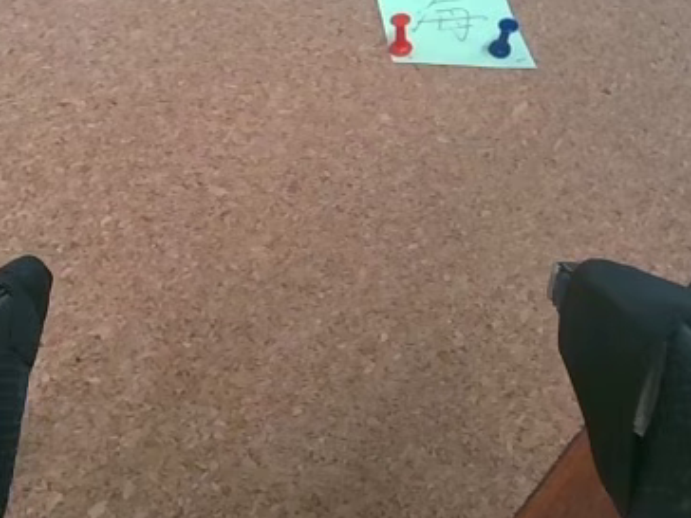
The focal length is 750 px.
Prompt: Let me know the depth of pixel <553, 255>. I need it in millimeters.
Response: 213mm

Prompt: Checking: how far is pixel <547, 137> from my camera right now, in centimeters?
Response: 24.2cm

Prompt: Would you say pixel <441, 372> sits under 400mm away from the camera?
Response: yep

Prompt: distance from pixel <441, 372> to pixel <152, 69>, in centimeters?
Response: 12.9cm

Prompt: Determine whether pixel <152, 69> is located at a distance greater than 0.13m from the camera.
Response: yep

